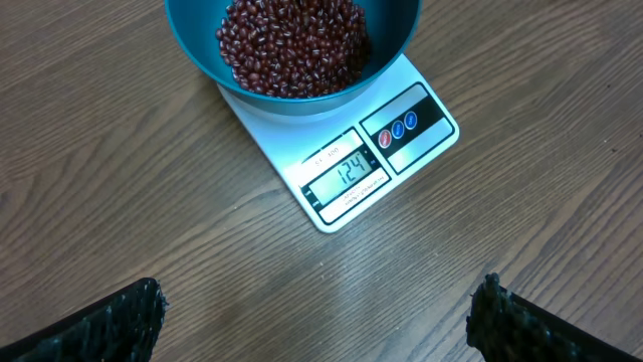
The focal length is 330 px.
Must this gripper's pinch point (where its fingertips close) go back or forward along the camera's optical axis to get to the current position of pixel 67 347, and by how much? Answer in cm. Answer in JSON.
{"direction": "back", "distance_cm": 3.4}

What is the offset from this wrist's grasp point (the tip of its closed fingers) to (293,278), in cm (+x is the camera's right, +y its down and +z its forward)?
(-2.4, 4.5, 17.5)

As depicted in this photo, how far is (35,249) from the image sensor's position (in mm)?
269

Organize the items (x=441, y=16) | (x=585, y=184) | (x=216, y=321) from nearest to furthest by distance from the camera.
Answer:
(x=216, y=321)
(x=585, y=184)
(x=441, y=16)

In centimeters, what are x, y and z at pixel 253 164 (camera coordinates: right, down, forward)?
(-6.2, -1.6, 28.9)

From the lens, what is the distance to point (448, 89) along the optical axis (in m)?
0.308

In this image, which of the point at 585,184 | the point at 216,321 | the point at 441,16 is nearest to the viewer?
the point at 216,321

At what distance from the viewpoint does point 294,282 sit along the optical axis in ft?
0.885

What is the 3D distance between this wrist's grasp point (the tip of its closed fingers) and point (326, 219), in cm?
17.0

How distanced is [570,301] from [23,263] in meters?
0.457

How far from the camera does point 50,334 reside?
6.1 cm

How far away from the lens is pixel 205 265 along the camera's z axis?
0.888 ft

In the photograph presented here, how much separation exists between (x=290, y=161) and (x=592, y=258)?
0.896 feet

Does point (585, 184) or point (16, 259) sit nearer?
point (16, 259)

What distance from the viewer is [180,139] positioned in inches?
11.52

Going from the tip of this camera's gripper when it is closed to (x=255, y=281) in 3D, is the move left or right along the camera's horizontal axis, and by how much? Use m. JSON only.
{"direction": "left", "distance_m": 0.055}

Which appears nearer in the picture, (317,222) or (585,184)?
(317,222)

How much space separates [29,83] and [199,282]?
0.806 ft

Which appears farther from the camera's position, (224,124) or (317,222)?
(224,124)

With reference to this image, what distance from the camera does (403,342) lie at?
0.263m

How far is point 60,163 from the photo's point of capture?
285mm

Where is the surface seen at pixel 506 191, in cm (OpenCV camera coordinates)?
(16.4, 0.8, 29.0)

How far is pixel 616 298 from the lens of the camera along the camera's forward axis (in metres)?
0.273

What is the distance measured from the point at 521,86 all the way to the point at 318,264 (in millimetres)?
255

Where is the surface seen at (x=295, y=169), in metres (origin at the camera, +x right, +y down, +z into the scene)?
(-0.023, -0.011, 0.269)

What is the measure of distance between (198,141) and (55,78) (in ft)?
0.494

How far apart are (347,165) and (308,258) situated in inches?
3.32
